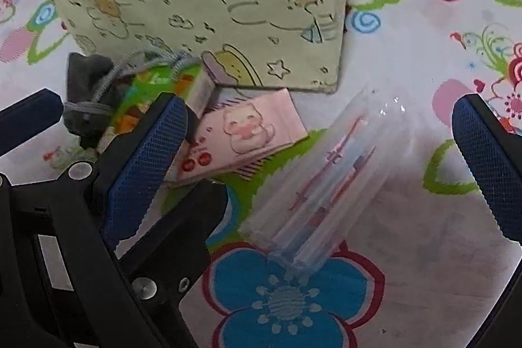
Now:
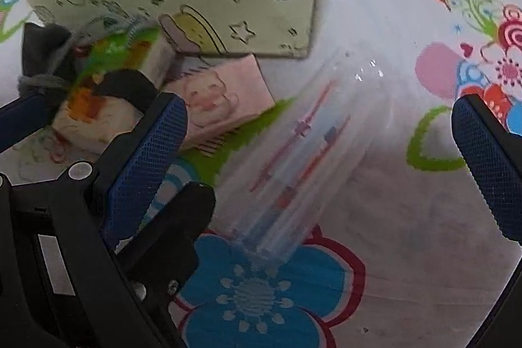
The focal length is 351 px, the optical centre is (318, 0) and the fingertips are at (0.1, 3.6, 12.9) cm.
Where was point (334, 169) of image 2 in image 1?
[360, 192]
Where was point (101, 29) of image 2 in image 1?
[144, 61]
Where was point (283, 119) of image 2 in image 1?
[317, 148]
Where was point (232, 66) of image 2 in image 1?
[267, 98]
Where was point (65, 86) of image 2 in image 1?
[109, 112]
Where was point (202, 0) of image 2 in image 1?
[243, 40]
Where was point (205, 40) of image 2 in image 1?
[243, 75]
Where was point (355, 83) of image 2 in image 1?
[380, 117]
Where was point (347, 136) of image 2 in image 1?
[372, 164]
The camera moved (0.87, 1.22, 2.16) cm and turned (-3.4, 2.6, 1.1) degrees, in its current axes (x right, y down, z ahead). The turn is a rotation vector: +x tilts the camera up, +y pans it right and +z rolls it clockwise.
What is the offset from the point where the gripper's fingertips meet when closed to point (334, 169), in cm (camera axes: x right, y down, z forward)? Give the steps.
In image 1: (360, 192)
Lens distortion: too large to triangulate
Estimated depth ~ 13.6 cm
Right of the camera ~ 0.7 cm
Down from the camera ~ 7.1 cm
From the fingertips = (right, down, depth) - fingertips = (0.7, 7.1, 13.6) - (0.1, 3.6, 12.9) = (0.6, 3.5, 0.7) cm
If I closed now, would that point be between the fingertips? no
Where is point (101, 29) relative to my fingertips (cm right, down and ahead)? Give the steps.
In image 1: (144, 61)
Lens distortion: too large to triangulate
Estimated depth ~ 18.3 cm
Right of the camera ~ -13.1 cm
Down from the camera ~ 1.7 cm
From the fingertips = (right, down, depth) - fingertips = (-13.1, 1.7, 18.3) - (0.1, 3.6, 12.9) = (-13.2, -1.9, 5.4) cm
If I closed now, would that point be between the fingertips? no
